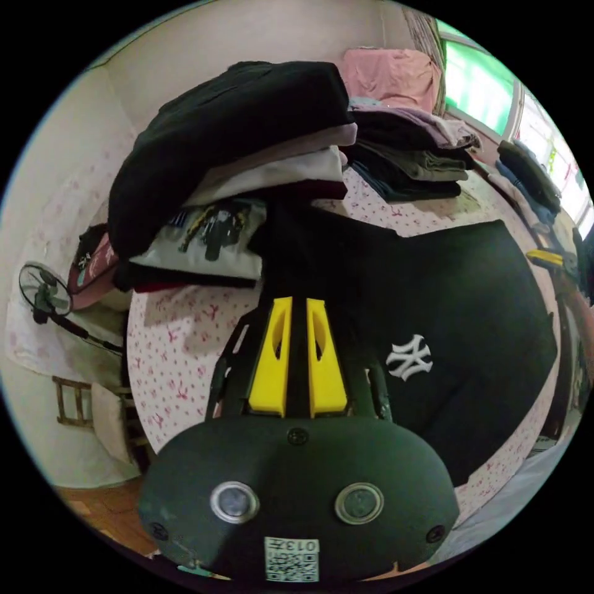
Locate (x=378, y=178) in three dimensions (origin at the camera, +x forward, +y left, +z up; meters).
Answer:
(0.345, -0.196, 0.305)

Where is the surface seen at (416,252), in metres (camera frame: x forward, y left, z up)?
(0.278, -0.220, 0.092)

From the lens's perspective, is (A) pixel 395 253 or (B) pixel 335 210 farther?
(B) pixel 335 210

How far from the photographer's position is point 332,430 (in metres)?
0.046

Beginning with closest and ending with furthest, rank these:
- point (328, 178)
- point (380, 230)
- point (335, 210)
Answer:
point (328, 178) → point (380, 230) → point (335, 210)

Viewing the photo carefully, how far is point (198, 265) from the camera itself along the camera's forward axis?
229 millimetres

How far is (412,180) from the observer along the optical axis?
0.981 ft

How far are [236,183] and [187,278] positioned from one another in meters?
0.166

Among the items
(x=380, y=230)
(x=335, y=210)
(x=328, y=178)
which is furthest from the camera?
(x=335, y=210)

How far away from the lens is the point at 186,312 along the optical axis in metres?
0.302

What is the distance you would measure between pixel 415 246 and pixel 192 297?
1.480 ft

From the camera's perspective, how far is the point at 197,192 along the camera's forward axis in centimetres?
20.2

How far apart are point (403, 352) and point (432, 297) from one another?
0.114 metres

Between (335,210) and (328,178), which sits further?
(335,210)

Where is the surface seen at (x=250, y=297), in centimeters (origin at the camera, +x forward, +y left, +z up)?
(29.5, 8.5, 0.6)

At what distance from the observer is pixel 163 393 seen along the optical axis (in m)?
0.248

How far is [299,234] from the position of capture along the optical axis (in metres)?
0.254

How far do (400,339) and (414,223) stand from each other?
263mm

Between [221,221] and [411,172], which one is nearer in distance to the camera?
[221,221]

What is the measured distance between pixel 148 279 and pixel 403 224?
1.694 feet

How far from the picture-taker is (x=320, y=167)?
0.201m

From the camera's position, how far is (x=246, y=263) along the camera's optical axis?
0.241 m

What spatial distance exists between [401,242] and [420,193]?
19.6 centimetres
